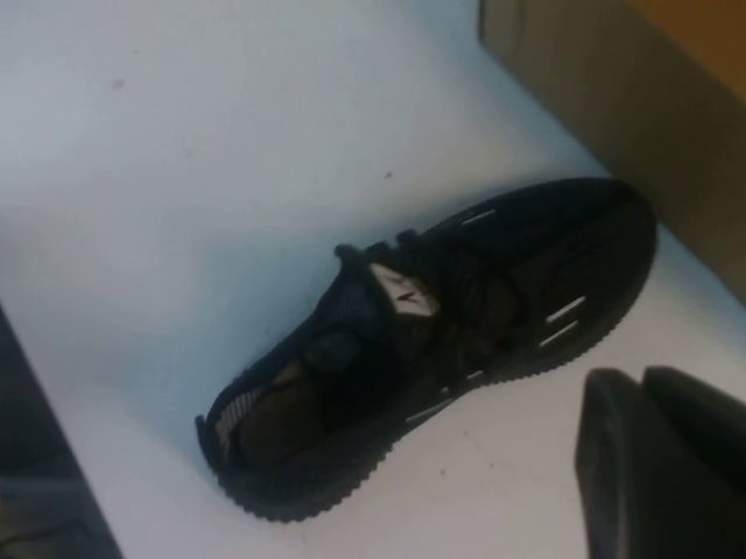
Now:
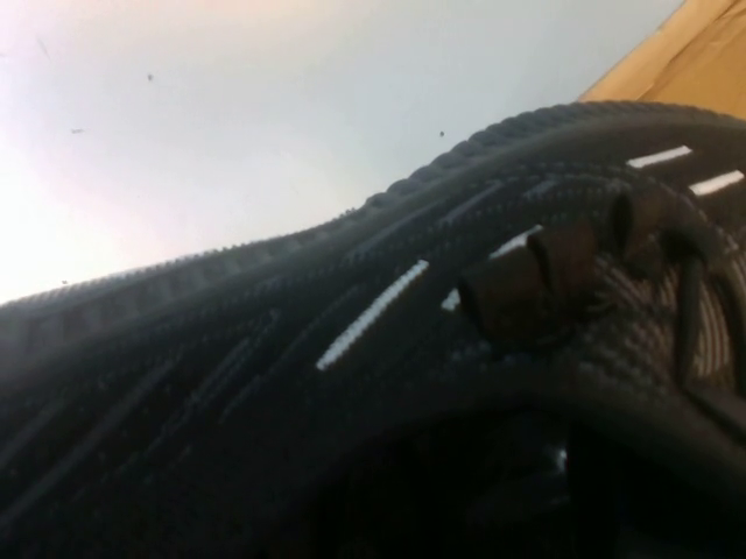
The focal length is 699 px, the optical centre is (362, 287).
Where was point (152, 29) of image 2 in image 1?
out of view
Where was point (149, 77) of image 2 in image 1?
out of view
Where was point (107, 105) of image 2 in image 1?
out of view
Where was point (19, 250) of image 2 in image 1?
[114, 18]
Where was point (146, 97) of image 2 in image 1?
out of view
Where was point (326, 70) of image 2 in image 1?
out of view
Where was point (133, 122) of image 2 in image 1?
out of view
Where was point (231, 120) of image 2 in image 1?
out of view
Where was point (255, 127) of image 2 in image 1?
out of view
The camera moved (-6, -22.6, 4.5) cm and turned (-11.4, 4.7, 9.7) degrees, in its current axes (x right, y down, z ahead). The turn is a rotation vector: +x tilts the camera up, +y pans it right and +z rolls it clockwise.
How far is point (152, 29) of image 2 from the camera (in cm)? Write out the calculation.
In image 1: out of view, so can't triangulate
Depth ≈ 41.6 cm
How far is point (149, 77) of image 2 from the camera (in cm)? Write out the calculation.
In image 1: out of view, so can't triangulate
Depth ≈ 41.1 cm
